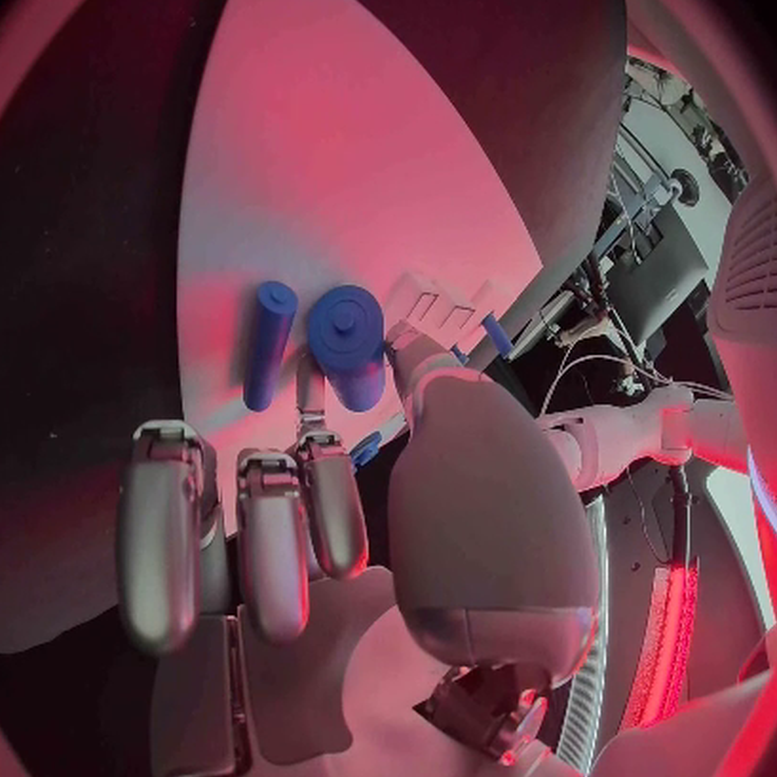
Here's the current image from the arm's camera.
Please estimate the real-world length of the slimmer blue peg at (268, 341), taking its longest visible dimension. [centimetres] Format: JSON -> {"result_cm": 5.0}
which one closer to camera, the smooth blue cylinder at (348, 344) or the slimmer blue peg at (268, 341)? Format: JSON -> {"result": "slimmer blue peg"}
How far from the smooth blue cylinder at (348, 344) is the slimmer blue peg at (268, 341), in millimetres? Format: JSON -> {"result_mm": 38}
